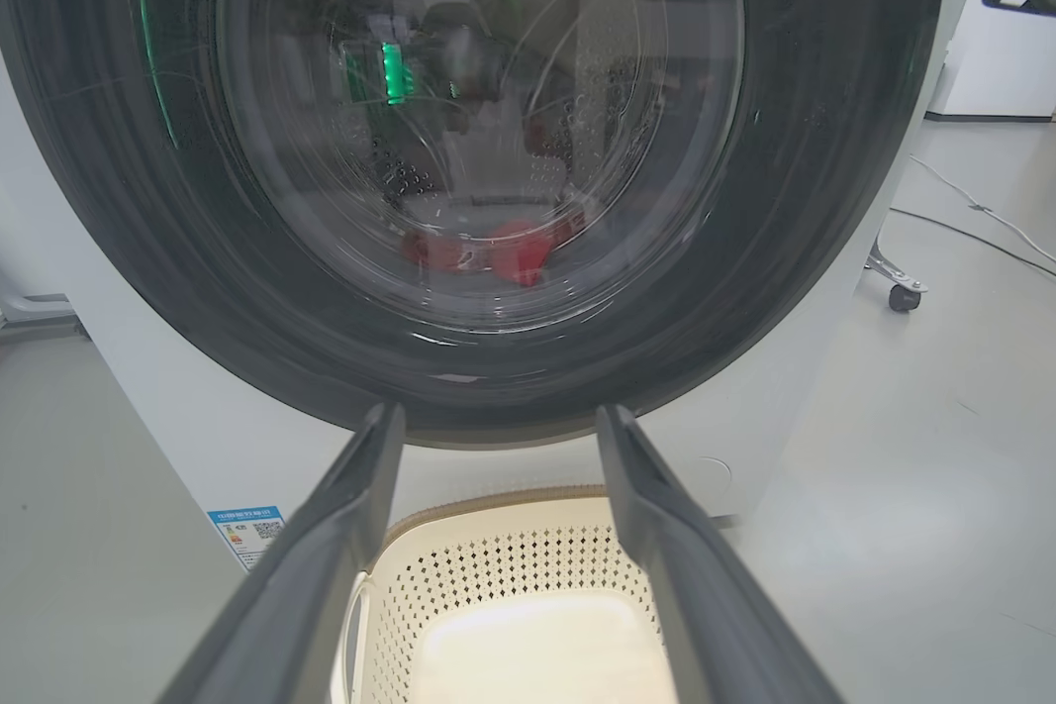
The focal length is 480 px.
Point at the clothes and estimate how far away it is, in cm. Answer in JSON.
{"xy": [515, 253], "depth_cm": 39.6}
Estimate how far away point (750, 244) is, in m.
0.31
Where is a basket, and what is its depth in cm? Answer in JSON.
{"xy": [510, 570], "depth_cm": 48.3}
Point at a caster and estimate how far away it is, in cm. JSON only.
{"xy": [900, 293], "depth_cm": 95.6}
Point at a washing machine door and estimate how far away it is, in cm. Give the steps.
Position in the image: (122, 248)
Opposite edges: (80, 219), (861, 219)
Apparent size = 861 - 80 = 781 px
Real size ~ 45.4 cm
Depth = focal length * real size / apparent size = 480 * 45.4 / 781 = 27.9 cm
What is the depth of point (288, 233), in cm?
31.7
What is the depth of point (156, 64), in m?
0.24
